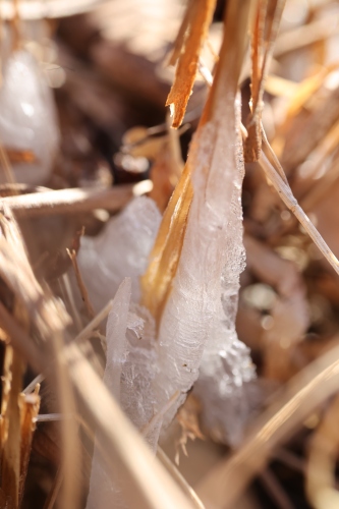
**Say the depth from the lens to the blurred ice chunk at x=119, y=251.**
135 millimeters

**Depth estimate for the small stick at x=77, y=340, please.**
108 millimeters

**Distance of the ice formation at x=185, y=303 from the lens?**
113 millimeters

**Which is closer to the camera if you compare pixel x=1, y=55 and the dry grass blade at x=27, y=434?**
the dry grass blade at x=27, y=434

